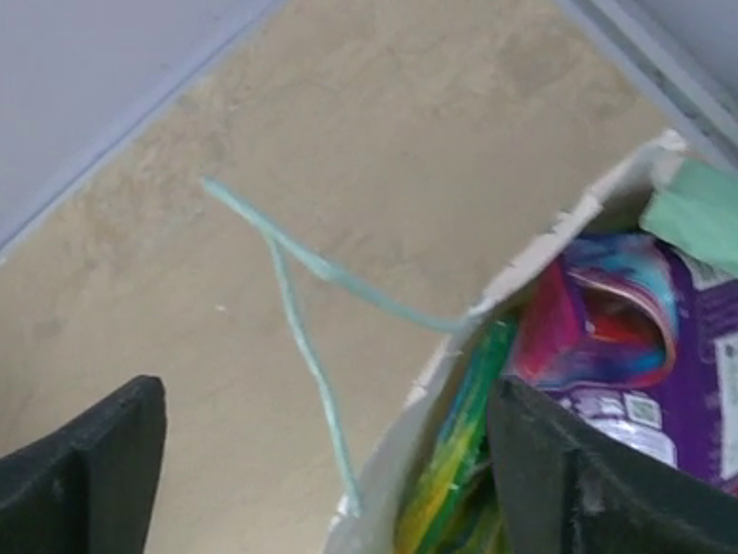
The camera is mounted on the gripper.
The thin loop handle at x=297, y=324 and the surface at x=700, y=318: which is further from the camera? the thin loop handle at x=297, y=324
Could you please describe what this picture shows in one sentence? Dark gripper fingers are near an open white-edged bag with a thin pale teal handle, which holds colourful packets and rests on a beige surface.
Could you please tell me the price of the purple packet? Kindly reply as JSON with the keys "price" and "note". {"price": null, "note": "The price can't be told from the photo."}
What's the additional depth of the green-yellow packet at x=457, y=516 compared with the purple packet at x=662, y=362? 44 mm
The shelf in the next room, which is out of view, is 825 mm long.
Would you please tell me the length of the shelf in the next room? 825 mm
